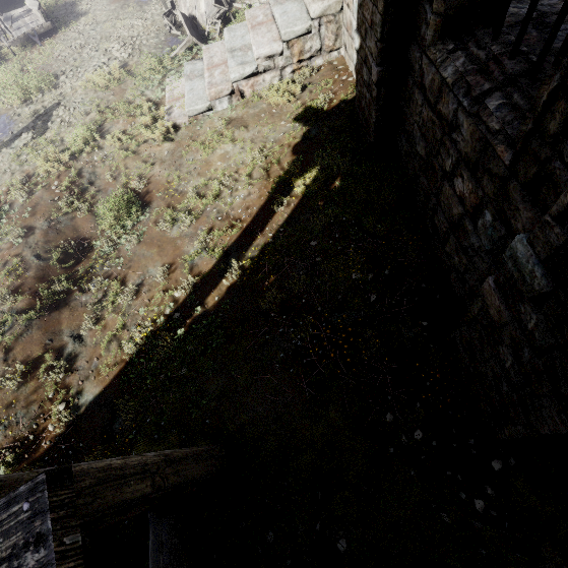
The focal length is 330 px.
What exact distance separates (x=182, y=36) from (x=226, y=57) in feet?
12.5

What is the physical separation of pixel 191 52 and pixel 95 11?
25.9 feet

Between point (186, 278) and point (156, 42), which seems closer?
point (186, 278)

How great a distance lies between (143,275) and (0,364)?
316cm

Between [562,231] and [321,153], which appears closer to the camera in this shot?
[562,231]

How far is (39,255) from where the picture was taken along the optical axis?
24.8 feet

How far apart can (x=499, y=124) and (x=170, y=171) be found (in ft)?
25.1

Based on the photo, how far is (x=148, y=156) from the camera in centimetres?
891

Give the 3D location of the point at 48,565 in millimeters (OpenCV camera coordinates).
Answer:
(-797, 943, 1104)

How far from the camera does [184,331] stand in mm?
6092

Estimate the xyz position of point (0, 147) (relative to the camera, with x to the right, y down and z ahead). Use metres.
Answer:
(-9.05, -4.35, 9.68)

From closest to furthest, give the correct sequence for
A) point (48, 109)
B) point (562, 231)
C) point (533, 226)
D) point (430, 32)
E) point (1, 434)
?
point (562, 231) → point (533, 226) → point (430, 32) → point (1, 434) → point (48, 109)

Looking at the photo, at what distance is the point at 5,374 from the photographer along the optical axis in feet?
20.1

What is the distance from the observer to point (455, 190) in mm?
4163

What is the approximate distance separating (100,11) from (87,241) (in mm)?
12774

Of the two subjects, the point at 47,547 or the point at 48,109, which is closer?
the point at 47,547

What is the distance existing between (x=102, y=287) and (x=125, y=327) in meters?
1.38

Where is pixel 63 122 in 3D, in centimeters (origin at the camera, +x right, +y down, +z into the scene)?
(-707, -518, 978)

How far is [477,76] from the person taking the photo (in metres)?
3.33

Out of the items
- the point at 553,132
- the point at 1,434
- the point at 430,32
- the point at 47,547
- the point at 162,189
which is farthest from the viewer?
the point at 162,189

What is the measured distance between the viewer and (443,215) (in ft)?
15.3

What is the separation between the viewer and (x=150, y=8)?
12674 mm

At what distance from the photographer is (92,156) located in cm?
899
